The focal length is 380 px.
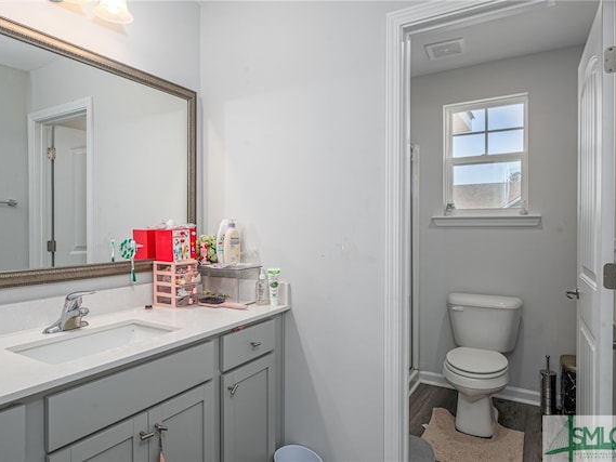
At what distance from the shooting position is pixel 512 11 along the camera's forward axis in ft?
4.92

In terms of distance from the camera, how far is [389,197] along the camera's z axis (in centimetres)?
163

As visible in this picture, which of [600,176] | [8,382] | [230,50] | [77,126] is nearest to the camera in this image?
[8,382]

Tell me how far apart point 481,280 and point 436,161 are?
977 millimetres

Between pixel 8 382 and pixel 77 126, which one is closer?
pixel 8 382

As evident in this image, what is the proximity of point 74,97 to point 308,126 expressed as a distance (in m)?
1.00

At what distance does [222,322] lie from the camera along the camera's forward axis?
5.00ft

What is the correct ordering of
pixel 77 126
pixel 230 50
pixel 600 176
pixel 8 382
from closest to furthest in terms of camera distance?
pixel 8 382
pixel 600 176
pixel 77 126
pixel 230 50

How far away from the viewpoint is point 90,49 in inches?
64.4

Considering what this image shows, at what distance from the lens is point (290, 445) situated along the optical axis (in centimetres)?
183

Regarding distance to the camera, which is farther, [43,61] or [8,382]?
[43,61]

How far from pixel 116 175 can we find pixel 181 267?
0.51 metres

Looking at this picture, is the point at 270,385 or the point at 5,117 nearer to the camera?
the point at 5,117

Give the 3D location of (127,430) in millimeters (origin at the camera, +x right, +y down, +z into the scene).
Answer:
(-540, 595, 1146)

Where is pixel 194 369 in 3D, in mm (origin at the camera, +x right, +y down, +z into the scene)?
(-406, 495, 1371)

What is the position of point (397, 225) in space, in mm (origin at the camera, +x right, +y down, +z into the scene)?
(379, -23, 1620)

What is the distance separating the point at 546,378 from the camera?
8.32ft

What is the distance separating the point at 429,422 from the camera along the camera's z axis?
2478mm

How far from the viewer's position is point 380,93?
1.66 metres

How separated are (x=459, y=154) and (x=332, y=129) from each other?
1.65 meters

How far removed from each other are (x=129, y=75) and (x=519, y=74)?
2529 millimetres

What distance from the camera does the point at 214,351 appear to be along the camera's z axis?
1.46 meters

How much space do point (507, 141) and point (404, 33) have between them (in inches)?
62.5
